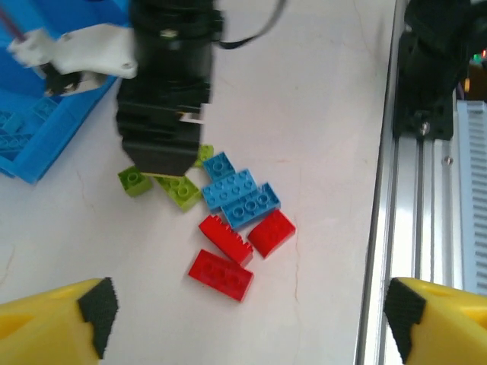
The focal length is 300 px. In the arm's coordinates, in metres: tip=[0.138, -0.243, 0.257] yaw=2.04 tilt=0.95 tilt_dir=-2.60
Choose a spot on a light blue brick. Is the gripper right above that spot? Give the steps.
Light blue brick: pixel (218, 167)
Going straight down, the gripper lands at: (274, 329)
Gap right in the picture ≈ -0.060 m
Gap up in the picture ≈ 0.185 m
Picture right, in the arm's axes = (cos(yaw), sin(yaw)) = (cos(2.04), sin(2.04)) = (-0.452, 0.892)
Picture up, in the arm's axes = (-sin(yaw), cos(yaw)) = (-0.892, -0.452)
Move = gap right * picture right + gap up * picture up = -0.060 * (-0.452, 0.892) + 0.185 * (-0.892, -0.452) = (-0.138, -0.137) m
Target = tip + move = (0.138, -0.243) + (-0.138, -0.137) = (0.000, -0.380) m
Length of the move = sqrt((-0.138)^2 + (-0.137)^2) = 0.194 m
Lined up (within 0.02 m)? 0.194 >= 0.02, so no
